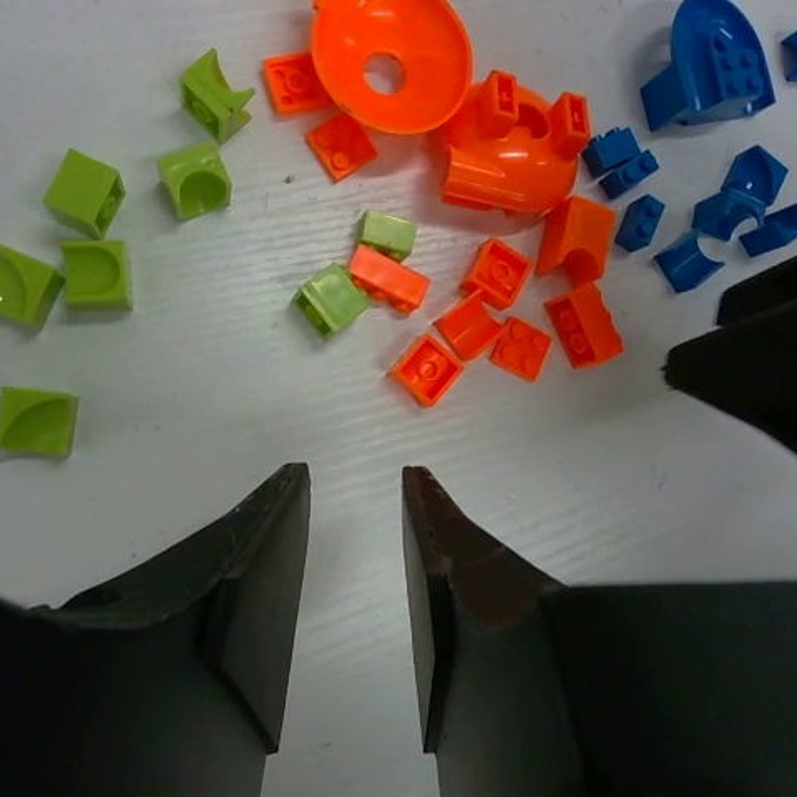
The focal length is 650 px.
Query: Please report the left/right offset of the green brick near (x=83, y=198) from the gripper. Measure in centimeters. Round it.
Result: left 7 cm
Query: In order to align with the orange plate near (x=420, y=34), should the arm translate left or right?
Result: right
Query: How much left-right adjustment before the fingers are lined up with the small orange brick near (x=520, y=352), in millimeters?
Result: right 48 mm
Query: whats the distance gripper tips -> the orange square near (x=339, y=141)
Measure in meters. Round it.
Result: 0.11 m
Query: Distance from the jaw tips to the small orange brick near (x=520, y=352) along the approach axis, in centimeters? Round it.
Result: 6 cm
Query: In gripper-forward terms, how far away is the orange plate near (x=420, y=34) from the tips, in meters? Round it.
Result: 0.12 m
